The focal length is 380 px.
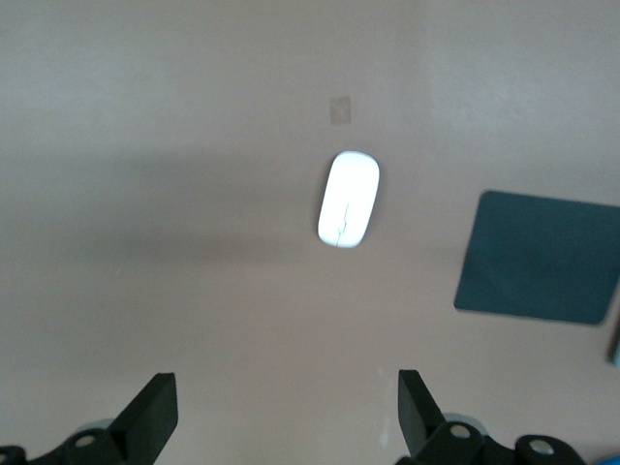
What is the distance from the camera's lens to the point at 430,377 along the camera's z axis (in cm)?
52.7

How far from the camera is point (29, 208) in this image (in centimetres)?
46.2

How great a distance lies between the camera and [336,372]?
52.6 centimetres

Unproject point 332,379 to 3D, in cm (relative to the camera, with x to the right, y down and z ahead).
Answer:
(2.8, 20.1, 52.9)

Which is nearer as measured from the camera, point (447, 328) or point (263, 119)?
point (263, 119)

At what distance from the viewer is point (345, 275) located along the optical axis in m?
0.485

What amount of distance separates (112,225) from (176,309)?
0.443 feet

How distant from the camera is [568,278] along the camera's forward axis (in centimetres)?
48.2

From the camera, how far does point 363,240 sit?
1.549 feet

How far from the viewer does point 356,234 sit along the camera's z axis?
1.498 feet

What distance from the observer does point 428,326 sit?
505 mm

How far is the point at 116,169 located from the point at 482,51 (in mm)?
441

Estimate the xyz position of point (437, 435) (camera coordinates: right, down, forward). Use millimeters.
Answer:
(35, 56, 105)

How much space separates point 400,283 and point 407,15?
0.312 metres

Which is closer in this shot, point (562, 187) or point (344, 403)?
point (562, 187)

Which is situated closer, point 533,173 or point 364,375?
point 533,173

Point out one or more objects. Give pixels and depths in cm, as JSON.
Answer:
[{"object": "mouse", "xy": [349, 199], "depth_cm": 44.3}]

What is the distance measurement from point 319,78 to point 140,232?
28.5 centimetres
